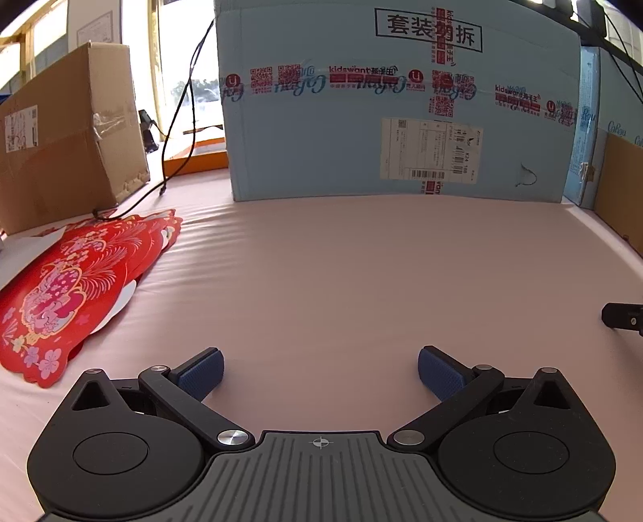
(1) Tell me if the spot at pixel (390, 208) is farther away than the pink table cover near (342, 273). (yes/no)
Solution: Yes.
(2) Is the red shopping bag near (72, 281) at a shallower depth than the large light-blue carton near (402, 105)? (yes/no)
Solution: Yes.
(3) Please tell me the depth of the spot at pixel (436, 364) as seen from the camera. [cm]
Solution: 11.9 cm, roughly.
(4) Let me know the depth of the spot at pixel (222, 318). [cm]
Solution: 18.5 cm or so.
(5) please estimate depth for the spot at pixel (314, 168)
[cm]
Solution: Approximately 32.8 cm.
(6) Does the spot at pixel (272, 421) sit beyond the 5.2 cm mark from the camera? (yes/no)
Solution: Yes.
